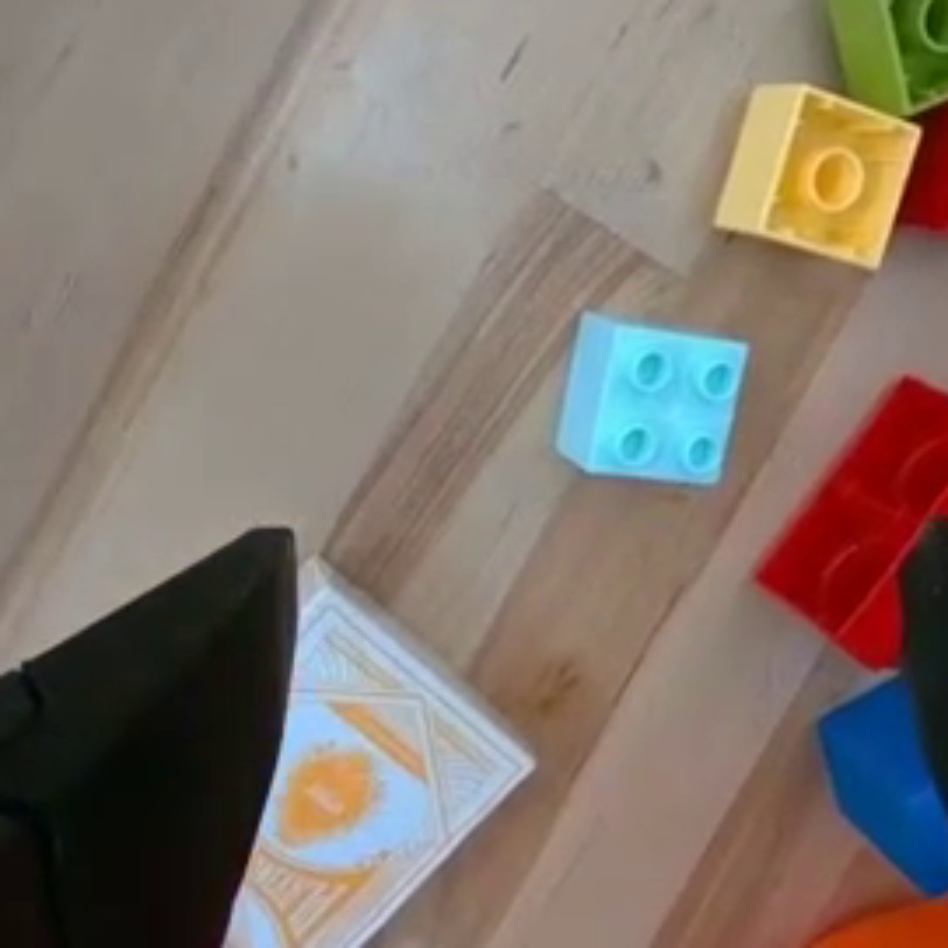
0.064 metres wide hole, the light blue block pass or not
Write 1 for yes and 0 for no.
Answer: 1
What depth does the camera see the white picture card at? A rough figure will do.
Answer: 0.23 metres
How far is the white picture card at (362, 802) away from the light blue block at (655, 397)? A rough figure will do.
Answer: 0.10 metres
